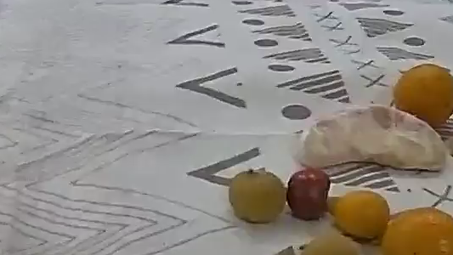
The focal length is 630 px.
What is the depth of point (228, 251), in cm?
29.5
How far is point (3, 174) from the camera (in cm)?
33.3
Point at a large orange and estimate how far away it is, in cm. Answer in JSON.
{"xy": [423, 242], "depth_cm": 26.9}
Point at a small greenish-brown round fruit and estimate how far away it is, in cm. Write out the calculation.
Location: (253, 192)
Edges: (229, 196), (285, 196)
Apparent span = 285 - 229 = 56 px
Real span ≈ 2.8 cm
Depth = focal length * real span / apparent span = 630 * 2.8 / 56 = 31.5 cm
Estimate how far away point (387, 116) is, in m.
0.375
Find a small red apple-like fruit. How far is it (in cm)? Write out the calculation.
Location: (310, 184)
Edges: (304, 219), (311, 167)
Apparent span = sqrt((311 - 304)^2 + (219 - 167)^2) = 52 px
Real span ≈ 2.6 cm
Depth = focal length * real span / apparent span = 630 * 2.6 / 52 = 31.5 cm
